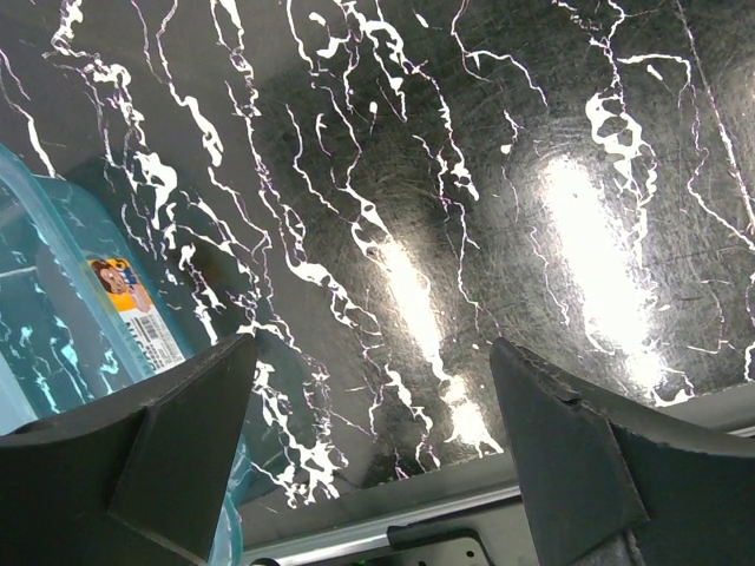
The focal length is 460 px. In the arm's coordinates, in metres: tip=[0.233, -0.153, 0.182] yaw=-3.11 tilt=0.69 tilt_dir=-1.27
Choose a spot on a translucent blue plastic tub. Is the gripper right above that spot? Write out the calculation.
Translucent blue plastic tub: pixel (71, 271)
Going straight down, the gripper lands at: (430, 266)
Offset right in the picture ≈ -0.214 m
Offset up in the picture ≈ -0.001 m
Picture right, in the arm's axes = (cos(yaw), sin(yaw)) = (cos(-3.11), sin(-3.11)) = (-1.000, -0.032)
Picture up, in the arm's axes = (-sin(yaw), cos(yaw)) = (0.032, -1.000)
Move = offset right × picture right + offset up × picture up = -0.214 × (-1.000, -0.032) + (-0.001) × (0.032, -1.000) = (0.214, 0.008) m
Goal = tip + move = (0.233, -0.153) + (0.214, 0.008) = (0.447, -0.145) m
Length of the move = √(0.214² + 0.008²) = 0.214 m
Lined up (within 0.02 m)? 0.214 ≥ 0.02, so no
